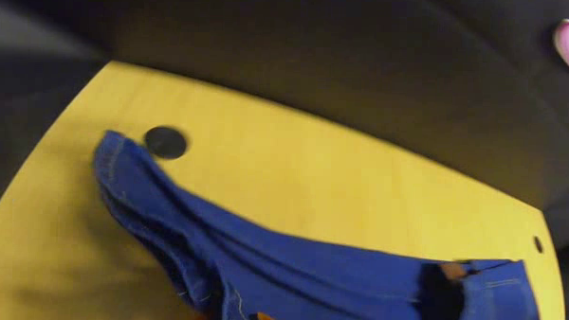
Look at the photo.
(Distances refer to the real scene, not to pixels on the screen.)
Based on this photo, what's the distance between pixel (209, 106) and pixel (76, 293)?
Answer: It's about 30.4 cm.
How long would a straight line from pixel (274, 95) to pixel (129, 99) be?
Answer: Approximately 19.7 cm.
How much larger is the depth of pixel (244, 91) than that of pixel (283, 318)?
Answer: Around 17.2 cm, I think.
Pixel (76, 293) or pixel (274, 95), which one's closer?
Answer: Pixel (76, 293) is in front.
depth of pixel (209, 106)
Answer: Somewhere near 39.5 cm.
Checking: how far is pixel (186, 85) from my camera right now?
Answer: About 40.5 cm.
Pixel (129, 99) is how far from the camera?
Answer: Looks like 35.7 cm.
